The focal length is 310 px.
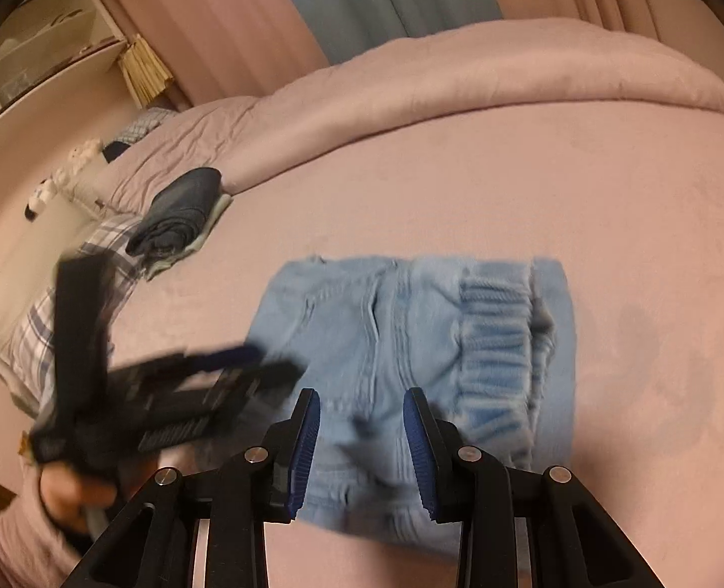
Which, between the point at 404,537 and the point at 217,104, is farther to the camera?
the point at 217,104

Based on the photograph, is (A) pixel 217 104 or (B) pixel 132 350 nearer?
(B) pixel 132 350

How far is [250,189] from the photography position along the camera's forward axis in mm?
624

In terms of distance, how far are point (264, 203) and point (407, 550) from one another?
53.1 cm

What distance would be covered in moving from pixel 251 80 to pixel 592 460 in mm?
1601

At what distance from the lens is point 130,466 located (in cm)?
9.0

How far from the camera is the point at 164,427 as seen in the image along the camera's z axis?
110 millimetres

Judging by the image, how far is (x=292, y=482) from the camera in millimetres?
66

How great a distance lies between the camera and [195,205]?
0.535m

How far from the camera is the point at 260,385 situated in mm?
158

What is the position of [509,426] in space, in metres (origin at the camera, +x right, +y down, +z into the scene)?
(0.059, 0.052, 0.104)

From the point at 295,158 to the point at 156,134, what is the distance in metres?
0.783

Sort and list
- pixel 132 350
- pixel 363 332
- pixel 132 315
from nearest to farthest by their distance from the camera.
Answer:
1. pixel 363 332
2. pixel 132 350
3. pixel 132 315

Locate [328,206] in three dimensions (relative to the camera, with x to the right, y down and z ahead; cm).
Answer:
(-4.3, -11.2, 38.0)

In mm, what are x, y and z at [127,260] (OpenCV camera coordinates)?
(-606, -98, 625)

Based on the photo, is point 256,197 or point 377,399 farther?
point 256,197

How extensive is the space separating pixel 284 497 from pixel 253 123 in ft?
3.694

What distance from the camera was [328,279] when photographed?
0.727 ft

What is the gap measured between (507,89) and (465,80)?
0.218 ft

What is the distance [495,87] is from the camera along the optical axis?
14.38 inches

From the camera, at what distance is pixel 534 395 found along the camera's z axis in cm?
11.8

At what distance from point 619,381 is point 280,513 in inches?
6.11

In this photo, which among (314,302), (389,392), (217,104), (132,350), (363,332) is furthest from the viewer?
(217,104)
